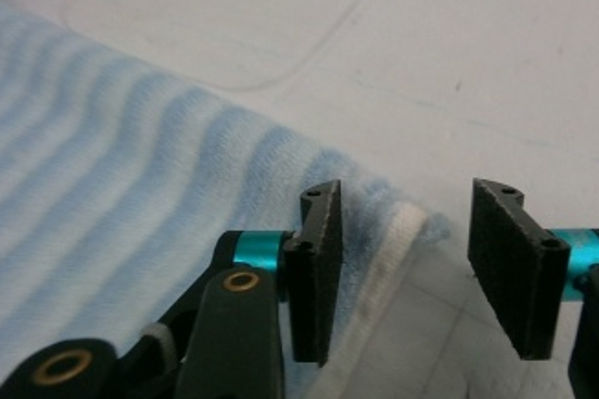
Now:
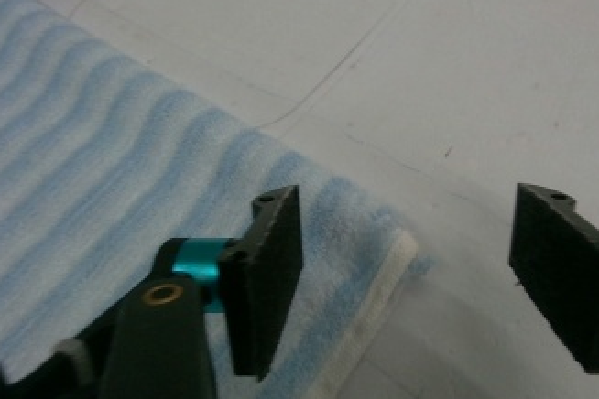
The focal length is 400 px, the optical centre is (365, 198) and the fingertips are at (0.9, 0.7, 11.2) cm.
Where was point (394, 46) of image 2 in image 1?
out of view
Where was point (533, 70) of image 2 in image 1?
[532, 5]
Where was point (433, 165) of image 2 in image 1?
[445, 98]
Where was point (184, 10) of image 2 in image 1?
out of view
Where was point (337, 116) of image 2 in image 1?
[345, 66]
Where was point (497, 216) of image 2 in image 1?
[515, 136]
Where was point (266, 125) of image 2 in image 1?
[275, 81]
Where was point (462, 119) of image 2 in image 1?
[468, 55]
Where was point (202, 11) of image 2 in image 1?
out of view
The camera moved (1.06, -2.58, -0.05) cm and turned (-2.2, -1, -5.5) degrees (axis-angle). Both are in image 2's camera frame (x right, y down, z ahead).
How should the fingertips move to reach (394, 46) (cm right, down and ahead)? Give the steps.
Match in image 1: out of view, so can't triangulate
Depth ≈ 16.6 cm
Right of the camera = (x - centre x) * depth / focal length = (394 - 365) * 16.6 / 400 = 1.2 cm
Down from the camera = (y - centre y) * depth / focal length = (46 - 198) * 16.6 / 400 = -6.3 cm
From the fingertips = (right, down, depth) - fingertips = (1.2, -6.3, 16.6) - (0.9, 0.7, 11.2) = (0.3, -7.0, 5.4) cm
Would the fingertips close on that exact spot? no
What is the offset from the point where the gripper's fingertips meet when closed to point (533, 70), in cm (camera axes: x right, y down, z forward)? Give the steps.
Match in image 1: (532, 5)
Lens distortion: small
With the camera's turn undone = (532, 5) rotated by (2.2, 1, 5.5) degrees = (563, 2)
Disparity in y = 2 - 70 = -68 px
Pixels from centre = 2 - 198 = -196 px
Depth = (focal length * move down - pixels from centre * move ahead) / disparity = (400 * (-2.58) - (-196) * (-0.05)) / (-68) = (-1032 - 9.8) / (-68) = -1041.8 / (-68) = 15.3 cm
Right of the camera = (x - centre x) * depth / focal length = (533 - 365) * 15.3 / 400 = 6.4 cm
Down from the camera = (y - centre y) * depth / focal length = (70 - 198) * 15.3 / 400 = -4.9 cm
From the fingertips = (right, down, depth) - fingertips = (6.4, -4.9, 15.3) - (0.9, 0.7, 11.2) = (5.5, -5.6, 4.1) cm
Would the fingertips close on that exact spot? no
